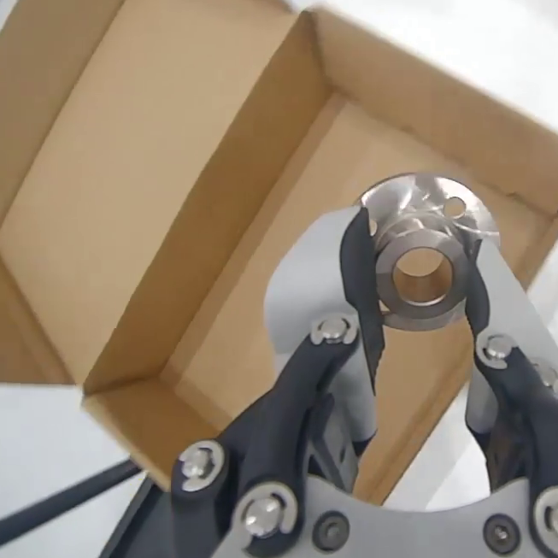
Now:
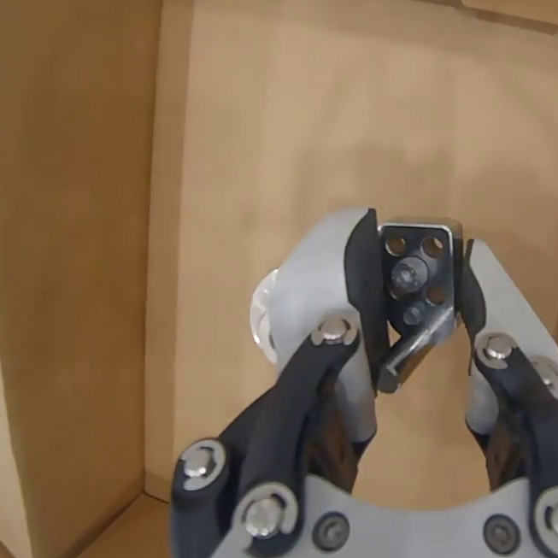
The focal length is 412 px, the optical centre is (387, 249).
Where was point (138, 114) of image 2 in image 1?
[268, 169]
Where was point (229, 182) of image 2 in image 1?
[298, 219]
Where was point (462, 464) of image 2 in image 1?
hidden
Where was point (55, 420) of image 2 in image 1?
[149, 307]
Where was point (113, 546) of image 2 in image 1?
[135, 401]
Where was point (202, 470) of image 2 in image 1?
on the gripper
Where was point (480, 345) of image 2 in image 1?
on the gripper
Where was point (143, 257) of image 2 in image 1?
[232, 241]
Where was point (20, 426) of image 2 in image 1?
[137, 299]
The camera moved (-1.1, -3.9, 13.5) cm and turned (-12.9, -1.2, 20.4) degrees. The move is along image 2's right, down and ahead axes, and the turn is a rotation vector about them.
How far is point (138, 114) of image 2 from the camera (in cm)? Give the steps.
In image 1: (268, 169)
Lens distortion: too large to triangulate
Depth by eye ~ 16.6 cm
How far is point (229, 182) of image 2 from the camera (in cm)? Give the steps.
In image 1: (298, 219)
Lens distortion: small
Corrected for the turn = (298, 219) rotated by (12.9, 1.2, -20.4) degrees = (282, 158)
Shift in x = 282 - 229 = 53 px
Pixels from centre = 282 - 387 = -105 px
Depth = (focal length * move right - pixels from centre * move ahead) / shift = (412 * (-1.1) - (-105) * 13.5) / 53 = (-453.2 - (-1417.5)) / 53 = 964.3 / 53 = 18.2 cm
